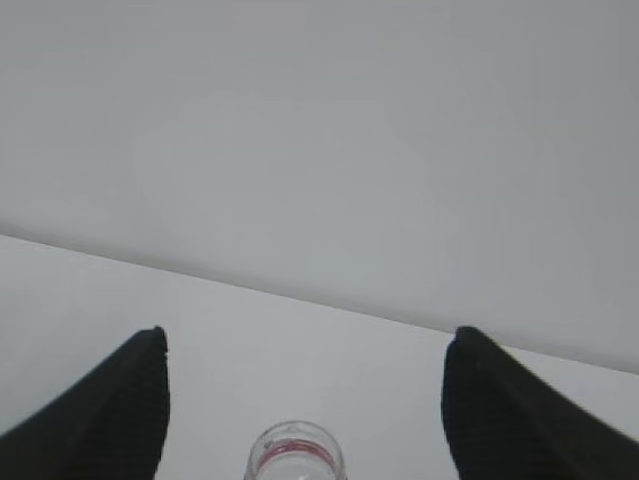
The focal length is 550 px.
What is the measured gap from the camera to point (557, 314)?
484 millimetres

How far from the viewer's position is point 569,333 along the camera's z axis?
19.32 inches

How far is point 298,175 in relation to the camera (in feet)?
1.56

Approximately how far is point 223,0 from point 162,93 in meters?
0.10

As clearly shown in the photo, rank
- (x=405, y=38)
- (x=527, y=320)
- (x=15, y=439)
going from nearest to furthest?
1. (x=15, y=439)
2. (x=405, y=38)
3. (x=527, y=320)

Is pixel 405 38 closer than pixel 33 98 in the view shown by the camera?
Yes

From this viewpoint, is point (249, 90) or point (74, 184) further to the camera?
point (74, 184)

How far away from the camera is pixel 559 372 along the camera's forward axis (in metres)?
0.48

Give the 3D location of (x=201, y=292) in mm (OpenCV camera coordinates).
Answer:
(-119, 52, 556)

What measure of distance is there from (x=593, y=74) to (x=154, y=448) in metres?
0.37

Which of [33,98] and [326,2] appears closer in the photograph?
[326,2]

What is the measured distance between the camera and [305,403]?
0.45 meters

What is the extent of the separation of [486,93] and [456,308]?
0.20 meters

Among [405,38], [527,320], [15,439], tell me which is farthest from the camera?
[527,320]

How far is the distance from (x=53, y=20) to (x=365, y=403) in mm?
403

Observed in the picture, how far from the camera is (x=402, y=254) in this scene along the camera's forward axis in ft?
1.62

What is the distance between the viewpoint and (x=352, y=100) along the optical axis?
0.42 m

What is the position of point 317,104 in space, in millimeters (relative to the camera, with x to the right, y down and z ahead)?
(-1, -105, 433)

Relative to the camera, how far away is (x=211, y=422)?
1.422 ft

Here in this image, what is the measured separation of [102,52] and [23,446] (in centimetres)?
45.0

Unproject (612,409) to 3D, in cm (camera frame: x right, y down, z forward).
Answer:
(23.4, 13.5, 45.6)

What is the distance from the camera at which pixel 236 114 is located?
18.01 inches

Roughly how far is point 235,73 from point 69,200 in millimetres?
253
